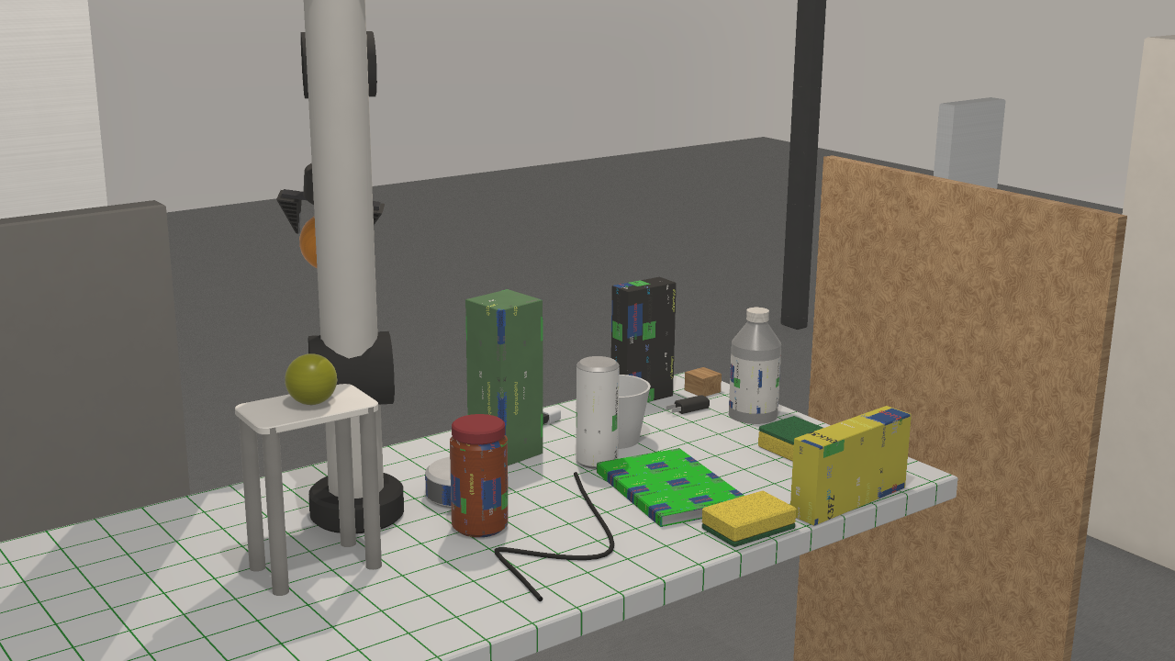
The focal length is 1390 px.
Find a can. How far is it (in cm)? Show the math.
Position in the image: (597, 410)
Endpoints: (596, 463), (598, 356)
Span in pixels = sqrt((598 - 596)**2 + (463 - 356)**2) = 107 px
Real span ~ 13.4 cm
Depth = focal length * real span / span in pixels = 1390 * 13.4 / 107 = 174.1 cm
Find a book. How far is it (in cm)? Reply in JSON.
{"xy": [666, 485], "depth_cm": 166.4}
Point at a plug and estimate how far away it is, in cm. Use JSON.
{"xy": [689, 405], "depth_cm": 192.9}
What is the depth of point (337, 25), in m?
1.408
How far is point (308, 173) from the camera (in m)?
1.816
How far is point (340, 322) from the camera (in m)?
1.507
